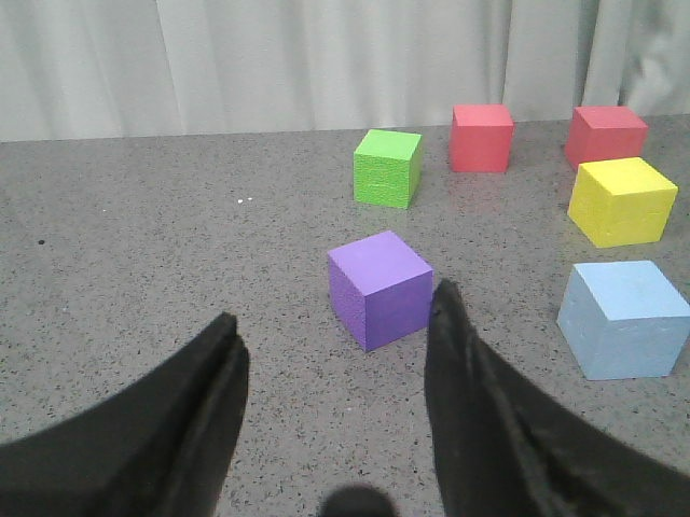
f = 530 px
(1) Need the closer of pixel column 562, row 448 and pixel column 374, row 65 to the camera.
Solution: Pixel column 562, row 448.
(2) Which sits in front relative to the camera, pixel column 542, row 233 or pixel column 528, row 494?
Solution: Pixel column 528, row 494.
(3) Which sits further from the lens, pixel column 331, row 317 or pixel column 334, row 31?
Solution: Pixel column 334, row 31.
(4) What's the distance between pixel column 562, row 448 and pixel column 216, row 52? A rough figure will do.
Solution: Roughly 687mm.
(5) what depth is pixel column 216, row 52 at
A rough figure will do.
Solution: Roughly 676mm.
